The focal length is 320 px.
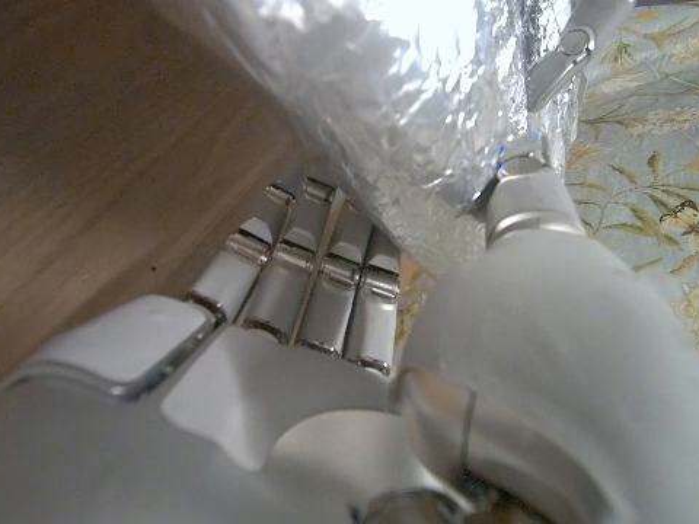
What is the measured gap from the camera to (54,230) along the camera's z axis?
0.469 feet

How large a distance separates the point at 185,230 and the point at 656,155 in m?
0.66

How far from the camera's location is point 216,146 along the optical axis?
20.2 cm

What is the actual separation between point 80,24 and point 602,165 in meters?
0.67

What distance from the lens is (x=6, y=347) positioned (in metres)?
0.14

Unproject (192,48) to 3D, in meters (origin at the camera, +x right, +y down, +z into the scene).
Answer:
(-0.086, -0.108, 0.178)

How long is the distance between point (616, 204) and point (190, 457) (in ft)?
2.00

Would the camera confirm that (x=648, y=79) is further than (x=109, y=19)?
Yes

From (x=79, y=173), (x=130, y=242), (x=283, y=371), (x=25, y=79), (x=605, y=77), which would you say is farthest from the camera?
(x=605, y=77)

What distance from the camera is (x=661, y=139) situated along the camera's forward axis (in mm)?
531

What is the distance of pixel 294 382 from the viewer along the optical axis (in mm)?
65

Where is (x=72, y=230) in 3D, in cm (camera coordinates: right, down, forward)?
(-13.1, -1.3, 14.8)

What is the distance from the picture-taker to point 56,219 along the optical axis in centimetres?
14.2

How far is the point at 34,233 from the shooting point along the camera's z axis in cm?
13.7

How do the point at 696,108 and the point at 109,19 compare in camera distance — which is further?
the point at 696,108

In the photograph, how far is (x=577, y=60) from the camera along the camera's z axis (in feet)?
0.55

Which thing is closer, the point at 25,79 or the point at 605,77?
the point at 25,79

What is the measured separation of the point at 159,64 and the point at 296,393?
0.18 meters

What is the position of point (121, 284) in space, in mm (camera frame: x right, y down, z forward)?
(-124, 12, 171)

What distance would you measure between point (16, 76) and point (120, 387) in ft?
0.47

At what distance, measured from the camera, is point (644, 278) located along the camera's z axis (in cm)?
41.1

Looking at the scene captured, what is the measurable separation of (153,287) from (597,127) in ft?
2.47

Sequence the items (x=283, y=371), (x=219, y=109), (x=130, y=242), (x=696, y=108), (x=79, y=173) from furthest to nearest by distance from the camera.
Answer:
(x=696, y=108) → (x=219, y=109) → (x=130, y=242) → (x=79, y=173) → (x=283, y=371)
